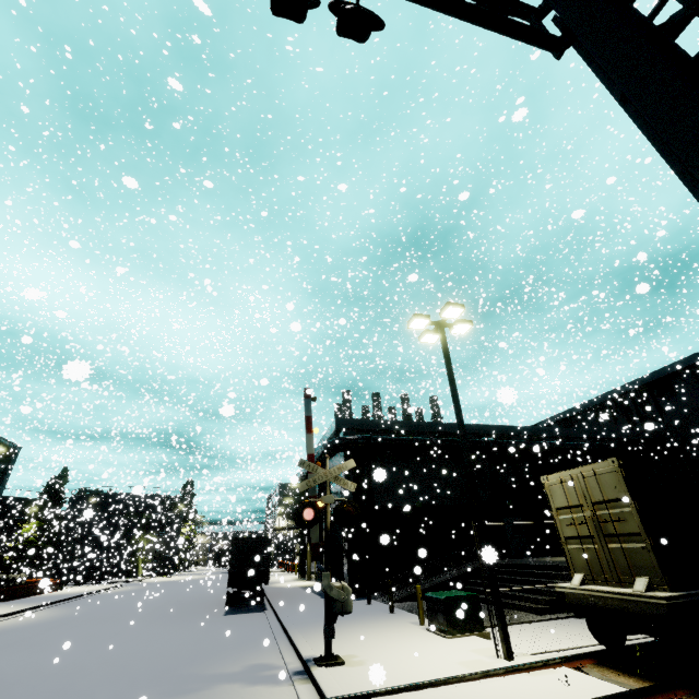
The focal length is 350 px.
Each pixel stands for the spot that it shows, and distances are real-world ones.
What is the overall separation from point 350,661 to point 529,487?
22103mm

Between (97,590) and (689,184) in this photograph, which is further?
(97,590)

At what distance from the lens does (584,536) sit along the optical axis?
352 inches

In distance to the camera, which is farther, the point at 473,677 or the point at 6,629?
the point at 6,629

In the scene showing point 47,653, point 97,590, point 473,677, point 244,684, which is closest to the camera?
point 473,677

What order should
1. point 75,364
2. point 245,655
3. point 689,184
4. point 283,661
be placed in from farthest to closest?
1. point 245,655
2. point 283,661
3. point 689,184
4. point 75,364

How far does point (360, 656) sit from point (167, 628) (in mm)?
11630

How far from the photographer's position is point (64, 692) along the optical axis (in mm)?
8617

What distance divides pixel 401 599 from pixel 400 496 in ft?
22.1

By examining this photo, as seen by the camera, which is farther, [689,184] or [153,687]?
[153,687]

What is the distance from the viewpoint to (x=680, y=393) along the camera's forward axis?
103 ft

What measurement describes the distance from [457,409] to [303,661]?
832 cm

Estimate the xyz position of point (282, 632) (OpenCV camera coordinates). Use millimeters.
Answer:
(-2589, 10922, 13469)

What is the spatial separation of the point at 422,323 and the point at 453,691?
9862 mm

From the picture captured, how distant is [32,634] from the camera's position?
52.9ft

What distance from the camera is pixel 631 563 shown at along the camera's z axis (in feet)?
25.6

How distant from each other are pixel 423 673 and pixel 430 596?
429cm

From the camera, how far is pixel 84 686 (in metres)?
8.99

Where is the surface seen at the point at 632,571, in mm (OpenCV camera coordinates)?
(6285, 4929, 7750)

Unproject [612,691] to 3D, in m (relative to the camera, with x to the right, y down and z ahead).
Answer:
(4.87, 6.35, 6.48)

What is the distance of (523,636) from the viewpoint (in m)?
11.1

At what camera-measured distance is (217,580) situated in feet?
144

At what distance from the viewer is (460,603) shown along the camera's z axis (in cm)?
1123
